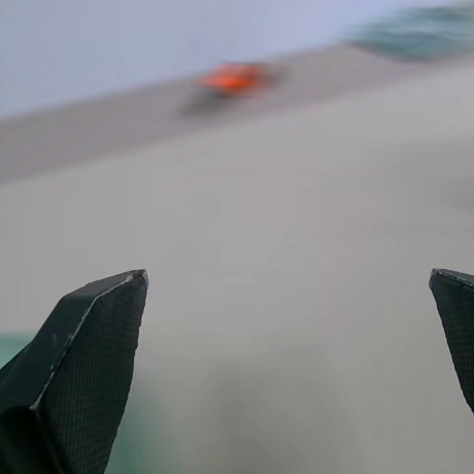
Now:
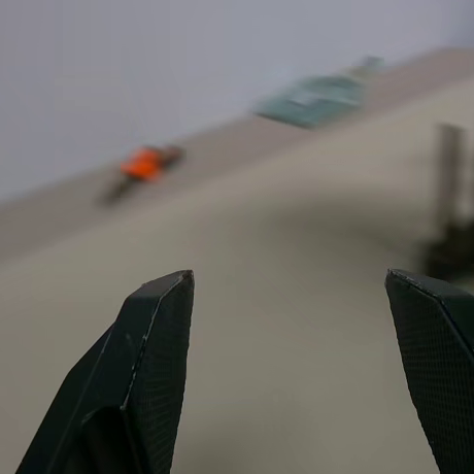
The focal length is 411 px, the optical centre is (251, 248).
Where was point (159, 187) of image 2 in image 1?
[245, 106]
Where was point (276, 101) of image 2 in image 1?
[374, 30]
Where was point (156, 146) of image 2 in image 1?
[242, 64]
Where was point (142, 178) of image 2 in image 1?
[227, 95]
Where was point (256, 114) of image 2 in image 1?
[348, 43]
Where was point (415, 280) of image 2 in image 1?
on the gripper
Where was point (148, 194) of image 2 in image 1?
[234, 112]
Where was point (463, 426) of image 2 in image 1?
on the gripper
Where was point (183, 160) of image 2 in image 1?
[270, 81]
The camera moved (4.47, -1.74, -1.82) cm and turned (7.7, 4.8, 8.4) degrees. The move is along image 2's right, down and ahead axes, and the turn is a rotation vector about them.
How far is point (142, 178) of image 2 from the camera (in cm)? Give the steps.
In image 1: (227, 95)
Lens distortion: small
Corrected for the turn = (227, 95) rotated by (-7.7, -4.8, -8.4) degrees = (176, 161)
Shift in x = 176 - 142 = 34 px
Pixels from centre = 176 - 251 = -75 px
Depth = (focal length * move right - pixels from centre * move ahead) / shift = (411 * 4.47 - (-75) * (-1.82)) / 34 = (1837.17 - 136.5) / 34 = 1700.67 / 34 = 50.0 cm
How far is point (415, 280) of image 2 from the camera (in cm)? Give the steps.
In image 1: it moves with the camera, so can't triangulate
Estimated depth: about 9.0 cm
